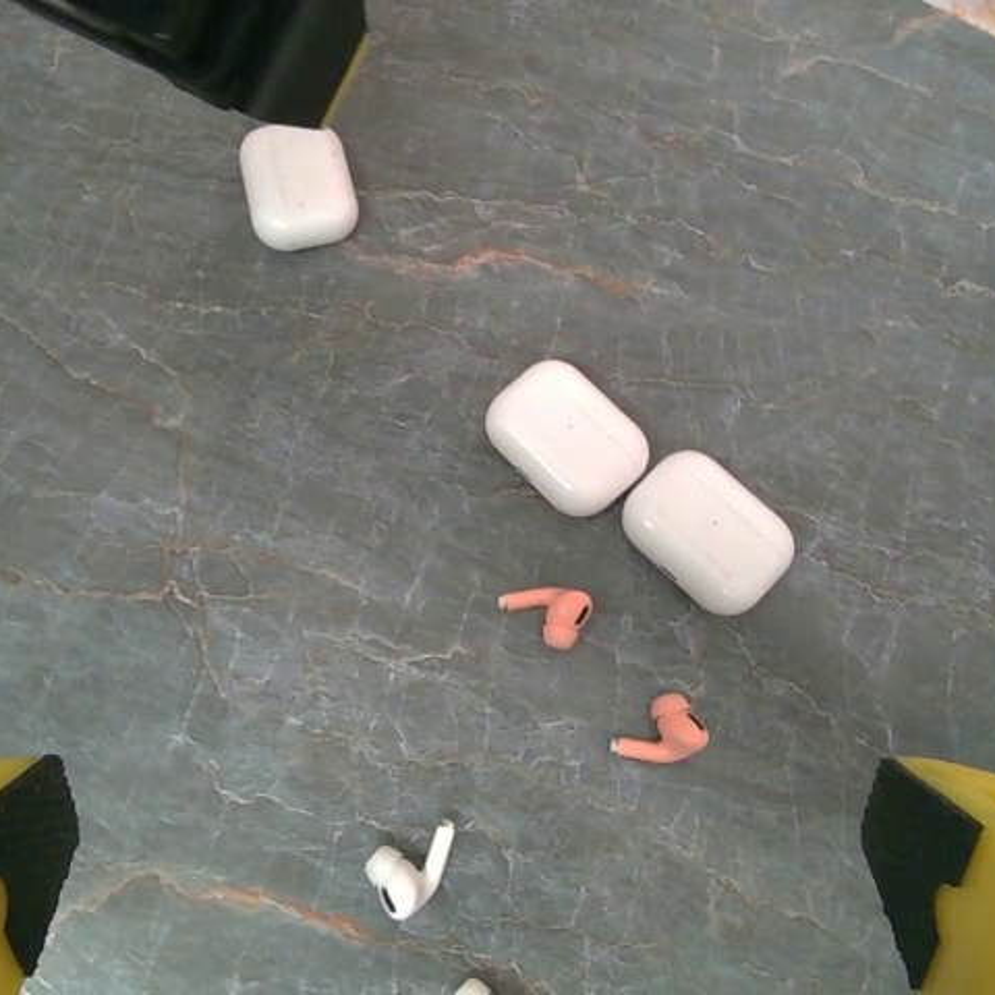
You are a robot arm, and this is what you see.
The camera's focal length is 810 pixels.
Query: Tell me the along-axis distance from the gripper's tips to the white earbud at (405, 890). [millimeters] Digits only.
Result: 103
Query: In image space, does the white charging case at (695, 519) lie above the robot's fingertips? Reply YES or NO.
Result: YES
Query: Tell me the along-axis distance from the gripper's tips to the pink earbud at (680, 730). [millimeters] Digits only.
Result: 141
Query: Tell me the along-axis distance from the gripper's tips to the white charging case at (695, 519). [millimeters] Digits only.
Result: 189
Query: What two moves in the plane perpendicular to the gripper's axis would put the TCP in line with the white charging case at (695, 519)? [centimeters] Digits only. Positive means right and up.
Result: [8.2, -6.4]
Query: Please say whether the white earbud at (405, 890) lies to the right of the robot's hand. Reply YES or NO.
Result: NO
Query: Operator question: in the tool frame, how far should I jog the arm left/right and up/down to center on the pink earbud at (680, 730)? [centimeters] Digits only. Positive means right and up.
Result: [7.2, -12.0]
